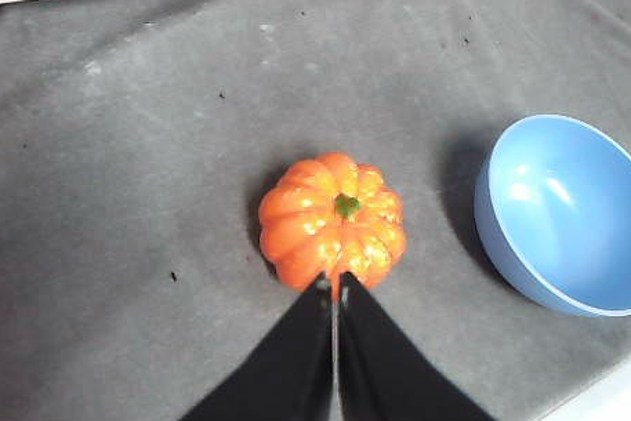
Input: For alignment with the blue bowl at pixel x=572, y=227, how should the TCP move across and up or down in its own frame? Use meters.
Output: 0.169 meters right; 0.146 meters down
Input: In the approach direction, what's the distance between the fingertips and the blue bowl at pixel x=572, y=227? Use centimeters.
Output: 29.9 centimeters
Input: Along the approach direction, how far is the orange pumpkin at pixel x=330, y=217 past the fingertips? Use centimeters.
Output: 20.3 centimeters
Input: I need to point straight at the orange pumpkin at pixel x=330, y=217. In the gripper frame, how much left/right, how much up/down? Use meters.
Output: 0.004 meters left; 0.089 meters down
